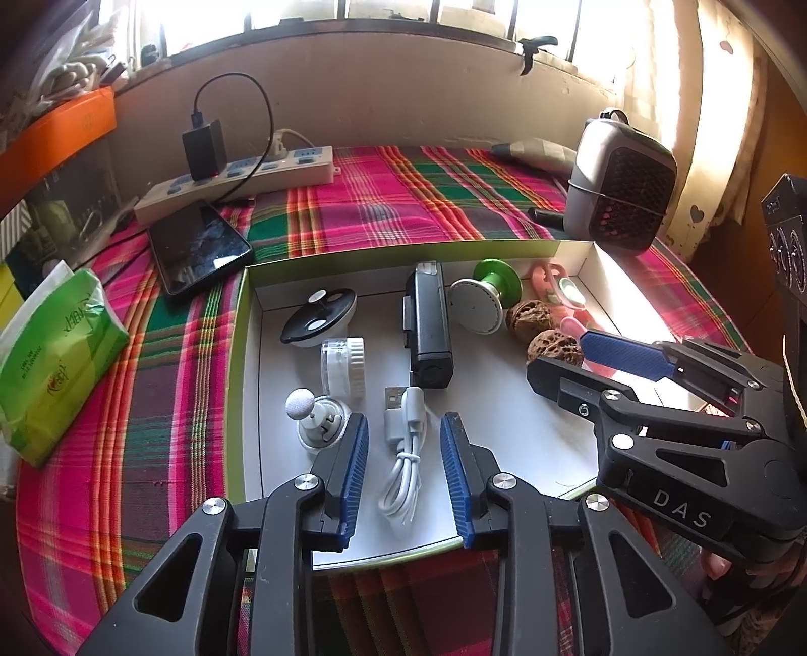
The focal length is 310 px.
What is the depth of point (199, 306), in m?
0.176
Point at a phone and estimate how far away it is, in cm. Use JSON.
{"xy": [197, 249], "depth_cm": 20.3}
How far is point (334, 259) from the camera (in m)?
0.161
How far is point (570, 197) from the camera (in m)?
0.233
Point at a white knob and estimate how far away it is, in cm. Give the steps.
Position in the image: (301, 399)
Edges: (295, 420), (304, 388)
Span in pixels = √((304 - 295)² + (420 - 388)²) = 33 px
Real span ≈ 1.3 cm
Distance from the camera = focal length × real span / span in pixels = 310 × 1.3 / 33 = 12.2 cm
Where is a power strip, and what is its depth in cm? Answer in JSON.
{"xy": [306, 167], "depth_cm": 27.8}
